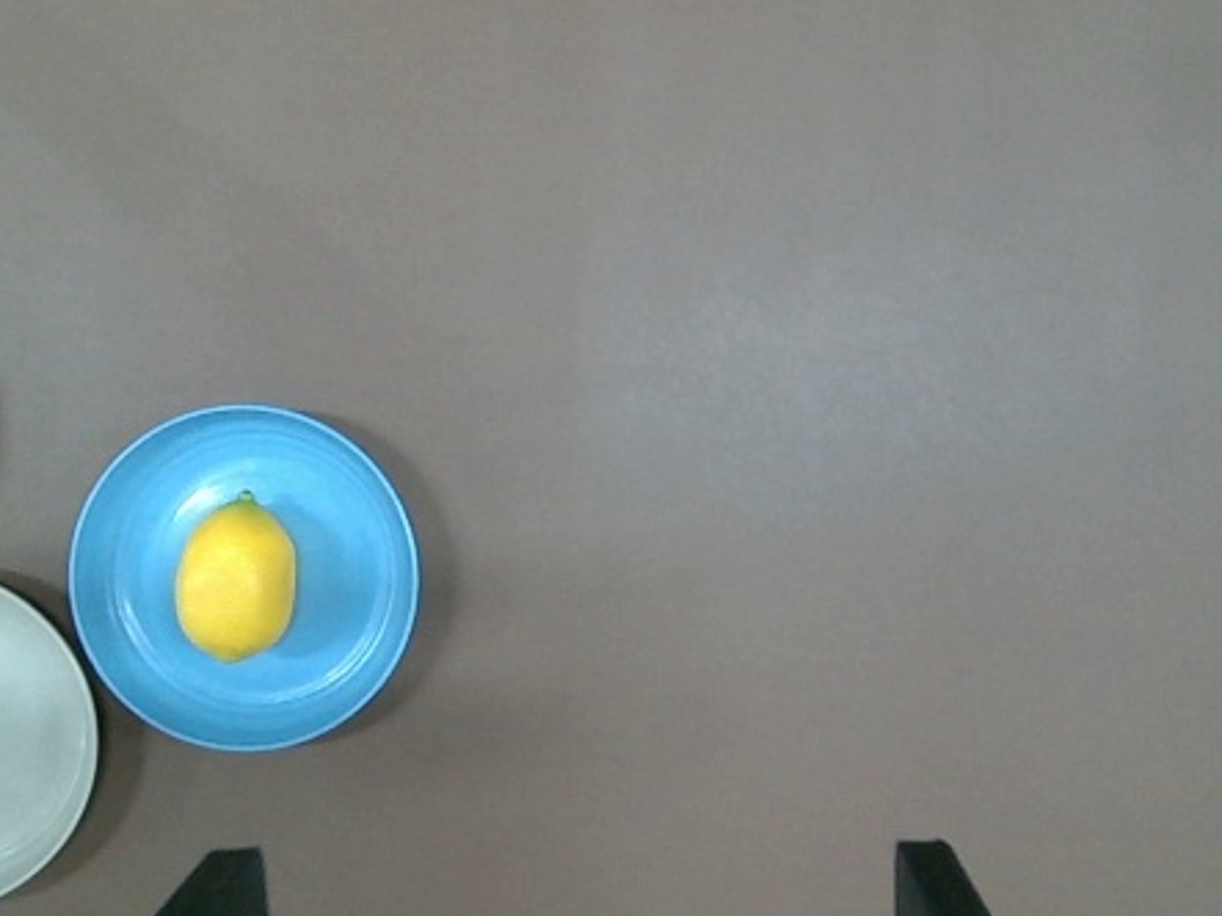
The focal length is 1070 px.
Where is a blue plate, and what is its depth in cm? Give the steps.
Pixel: (291, 693)
Opposite edges: (70, 578), (417, 578)
Size in pixels = 417 - 70 = 347 px
Physical size ~ 19.6 cm
Distance from the camera = focal length * physical size / size in pixels = 1070 * 19.6 / 347 = 60.4 cm
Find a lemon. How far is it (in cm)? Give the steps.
Pixel: (241, 564)
Opposite edges: (234, 500), (234, 660)
Size in pixels = 660 - 500 = 160 px
Physical size ~ 8.6 cm
Distance from the camera = focal length * physical size / size in pixels = 1070 * 8.6 / 160 = 57.5 cm
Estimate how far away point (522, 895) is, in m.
0.63
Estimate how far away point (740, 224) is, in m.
0.63
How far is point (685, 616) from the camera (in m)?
0.63
